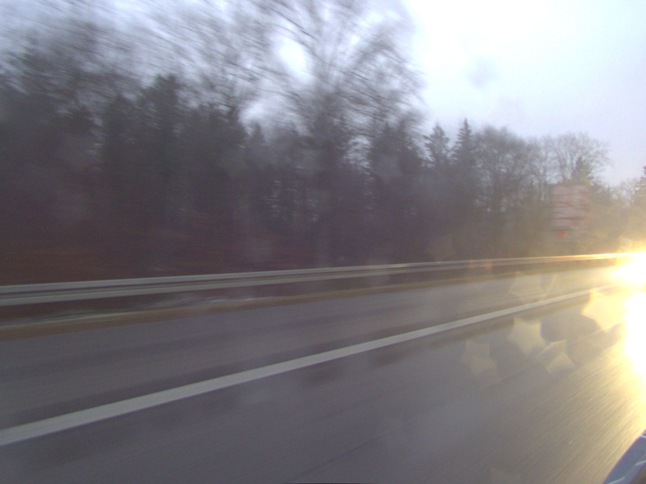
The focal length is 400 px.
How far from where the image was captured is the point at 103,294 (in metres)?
7.31

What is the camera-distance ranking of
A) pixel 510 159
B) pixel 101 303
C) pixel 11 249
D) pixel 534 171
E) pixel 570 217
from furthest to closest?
pixel 510 159
pixel 534 171
pixel 570 217
pixel 101 303
pixel 11 249

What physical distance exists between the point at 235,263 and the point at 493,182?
33.6m

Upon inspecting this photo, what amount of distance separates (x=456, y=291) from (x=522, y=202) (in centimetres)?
3893

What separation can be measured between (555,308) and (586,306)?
1.07 meters

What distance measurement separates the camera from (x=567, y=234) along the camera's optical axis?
91.3 feet

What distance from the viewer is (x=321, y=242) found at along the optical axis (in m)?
30.3

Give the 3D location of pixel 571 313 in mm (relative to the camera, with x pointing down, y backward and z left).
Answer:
(1441, -8353, -5242)

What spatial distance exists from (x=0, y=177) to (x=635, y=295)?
40.9 m

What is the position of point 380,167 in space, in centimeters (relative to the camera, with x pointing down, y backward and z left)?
(-744, -4125, -602)

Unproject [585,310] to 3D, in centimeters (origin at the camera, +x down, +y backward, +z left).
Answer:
(144, -867, -574)

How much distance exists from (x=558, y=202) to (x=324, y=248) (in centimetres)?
1711

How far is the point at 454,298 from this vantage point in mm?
10180

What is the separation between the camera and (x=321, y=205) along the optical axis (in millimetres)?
30144

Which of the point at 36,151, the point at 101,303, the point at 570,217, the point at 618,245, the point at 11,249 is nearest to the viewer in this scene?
the point at 11,249

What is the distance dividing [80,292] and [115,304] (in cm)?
515

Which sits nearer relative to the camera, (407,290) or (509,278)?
(407,290)

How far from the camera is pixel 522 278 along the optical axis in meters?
16.2

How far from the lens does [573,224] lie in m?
27.5

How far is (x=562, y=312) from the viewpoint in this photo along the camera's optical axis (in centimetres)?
844

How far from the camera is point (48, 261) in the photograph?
1077 cm

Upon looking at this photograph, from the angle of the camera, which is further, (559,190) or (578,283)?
(559,190)

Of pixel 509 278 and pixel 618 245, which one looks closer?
pixel 509 278
